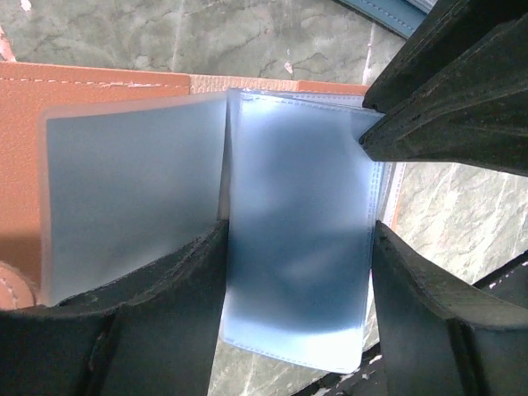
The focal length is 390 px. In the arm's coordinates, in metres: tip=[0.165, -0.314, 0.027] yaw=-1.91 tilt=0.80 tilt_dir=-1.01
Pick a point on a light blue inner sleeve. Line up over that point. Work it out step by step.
Light blue inner sleeve: pixel (305, 175)
Where the gripper would land: (300, 229)
Error right in the picture ≈ -0.006 m
Error up in the picture ≈ 0.026 m
Picture right, in the arm's axes = (cos(yaw), sin(yaw)) = (cos(-1.91), sin(-1.91)) = (-0.333, -0.943)
Picture up, in the arm's axes = (-sin(yaw), cos(yaw)) = (0.943, -0.333)
Move = error right · picture right + error up · picture up = -0.006 · (-0.333, -0.943) + 0.026 · (0.943, -0.333) = (0.027, -0.003) m
Goal = tip + move = (0.165, -0.314) + (0.027, -0.003) = (0.192, -0.317) m
Distance to move = √(0.027² + (-0.003)²) = 0.027 m
Lined up before moving (within 0.02 m)? 0.027 ≥ 0.02, so no
